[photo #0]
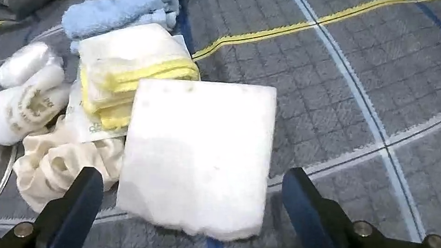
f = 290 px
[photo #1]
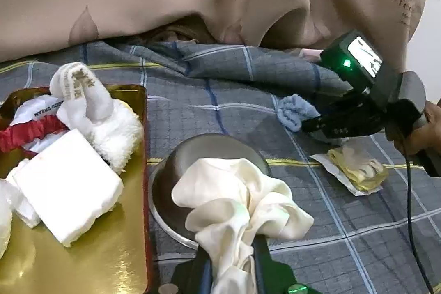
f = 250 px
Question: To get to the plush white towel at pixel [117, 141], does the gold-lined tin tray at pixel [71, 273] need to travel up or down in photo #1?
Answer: up

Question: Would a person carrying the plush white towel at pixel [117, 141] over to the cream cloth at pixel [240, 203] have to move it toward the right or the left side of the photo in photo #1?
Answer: right

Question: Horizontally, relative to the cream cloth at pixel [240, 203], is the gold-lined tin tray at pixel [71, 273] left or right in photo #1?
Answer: left

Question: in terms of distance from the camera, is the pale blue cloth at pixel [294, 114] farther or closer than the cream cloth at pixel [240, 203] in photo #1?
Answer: farther

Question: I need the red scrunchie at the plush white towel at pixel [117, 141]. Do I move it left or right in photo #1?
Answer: right

